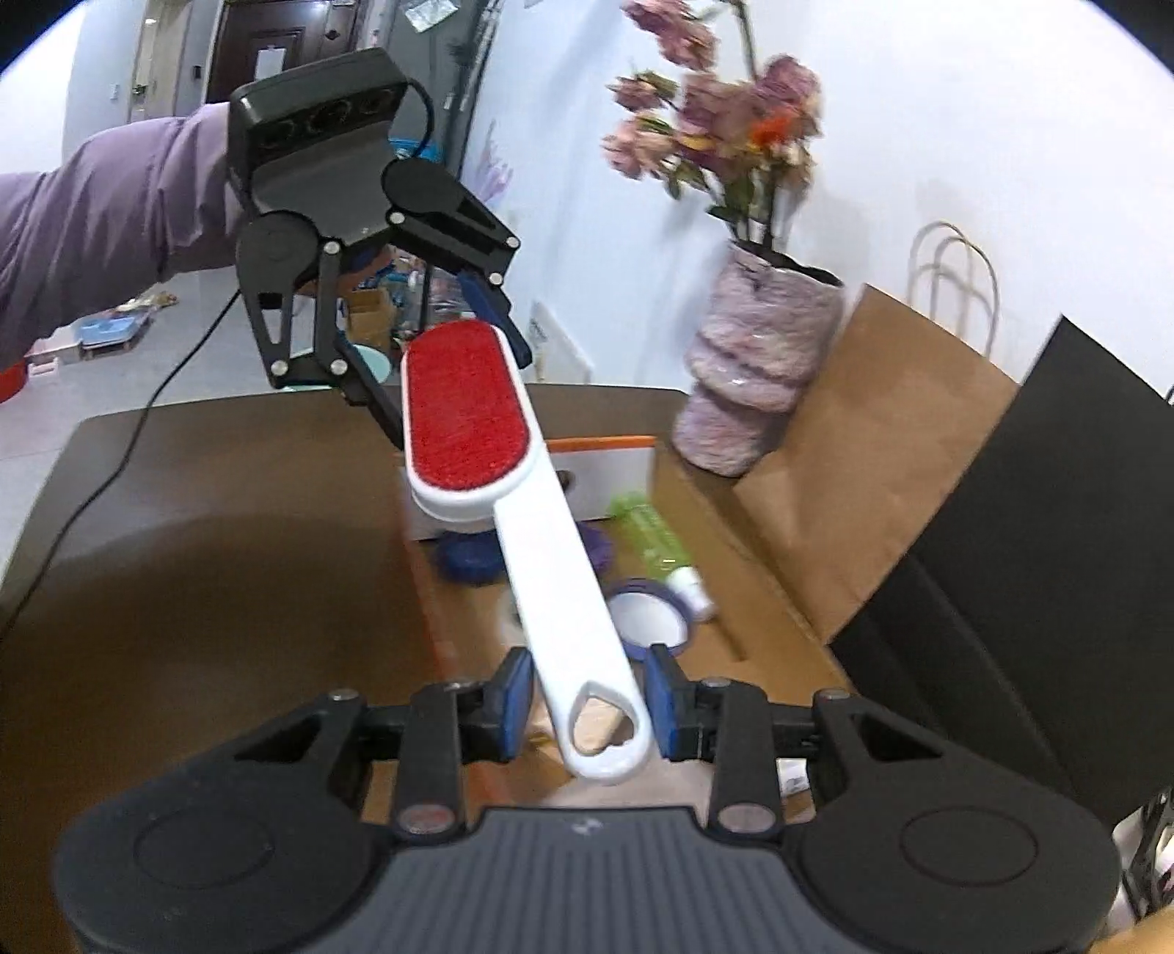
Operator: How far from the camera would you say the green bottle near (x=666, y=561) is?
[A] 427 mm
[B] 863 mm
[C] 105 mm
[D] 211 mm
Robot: [A] 427 mm
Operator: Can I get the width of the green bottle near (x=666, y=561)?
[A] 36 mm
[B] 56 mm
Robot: [A] 36 mm
